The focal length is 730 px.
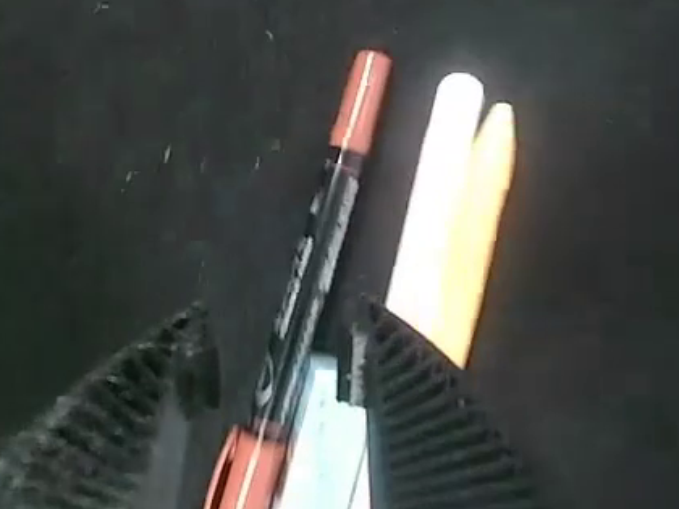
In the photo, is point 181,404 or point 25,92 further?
point 25,92

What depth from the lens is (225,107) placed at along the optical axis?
184mm

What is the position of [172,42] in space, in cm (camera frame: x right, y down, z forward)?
(-4.2, -5.4, 18.2)

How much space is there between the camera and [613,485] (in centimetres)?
19.7

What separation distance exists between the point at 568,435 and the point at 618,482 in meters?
0.018

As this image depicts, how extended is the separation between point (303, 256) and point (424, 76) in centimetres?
5.6

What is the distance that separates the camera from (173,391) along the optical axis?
0.112 meters

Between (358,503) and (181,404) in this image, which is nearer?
(181,404)

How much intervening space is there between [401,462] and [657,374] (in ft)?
0.410

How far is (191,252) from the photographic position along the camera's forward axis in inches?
7.25

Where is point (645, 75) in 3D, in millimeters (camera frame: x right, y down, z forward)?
(79, -47, 194)

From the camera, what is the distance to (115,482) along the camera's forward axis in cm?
9.0

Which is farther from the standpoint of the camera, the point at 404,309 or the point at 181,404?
the point at 404,309

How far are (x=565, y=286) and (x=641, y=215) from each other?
27 millimetres

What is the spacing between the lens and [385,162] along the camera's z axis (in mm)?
189

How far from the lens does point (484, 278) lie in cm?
19.1

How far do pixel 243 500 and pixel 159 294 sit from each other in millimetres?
54

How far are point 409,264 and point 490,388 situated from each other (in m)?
0.039

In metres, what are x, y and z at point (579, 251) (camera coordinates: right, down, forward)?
(0.062, -0.001, 0.193)

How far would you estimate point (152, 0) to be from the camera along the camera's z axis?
181mm

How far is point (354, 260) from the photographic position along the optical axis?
0.618 feet
